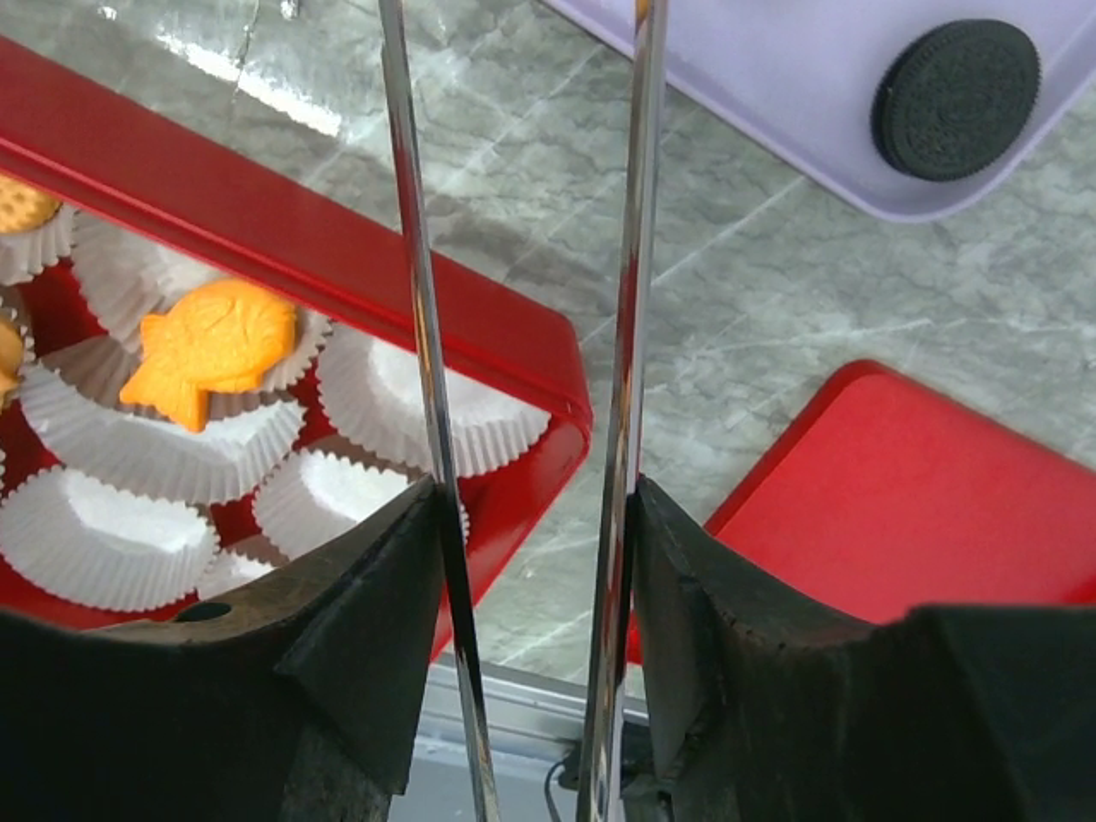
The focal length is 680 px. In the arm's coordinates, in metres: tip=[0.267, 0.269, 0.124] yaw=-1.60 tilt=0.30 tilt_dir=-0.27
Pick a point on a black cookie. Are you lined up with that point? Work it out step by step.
Black cookie: pixel (956, 95)
Spot straight below the gripper: (529, 342)
Error right in the image: about 0.130 m
Error up in the image: about 0.065 m
Image right, in the arm's axes = (cos(yaw), sin(yaw)) = (cos(-1.60), sin(-1.60)) = (-0.029, -1.000)
Image up, in the arm's axes = (-sin(yaw), cos(yaw)) = (1.000, -0.029)
Move = error right * image right + error up * image up = 0.130 * (-0.029, -1.000) + 0.065 * (1.000, -0.029) = (0.061, -0.132) m
Target = tip + move = (0.267, 0.269) + (0.061, -0.132) = (0.328, 0.137) m
Length of the move = sqrt(0.061^2 + (-0.132)^2) = 0.145 m
Lined up (within 0.02 m)? 0.145 >= 0.02, so no
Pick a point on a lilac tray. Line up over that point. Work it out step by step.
Lilac tray: pixel (790, 69)
Spot straight below the gripper: (529, 342)
Error right in the image: about 0.082 m
Error up in the image: about 0.070 m
Image right, in the arm's axes = (cos(yaw), sin(yaw)) = (cos(-1.60), sin(-1.60)) = (-0.029, -1.000)
Image up, in the arm's axes = (-sin(yaw), cos(yaw)) = (1.000, -0.029)
Move = error right * image right + error up * image up = 0.082 * (-0.029, -1.000) + 0.070 * (1.000, -0.029) = (0.068, -0.084) m
Target = tip + move = (0.267, 0.269) + (0.068, -0.084) = (0.335, 0.185) m
Length of the move = sqrt(0.068^2 + (-0.084)^2) = 0.108 m
Lined up before the move (within 0.02 m)? 0.108 >= 0.02, so no
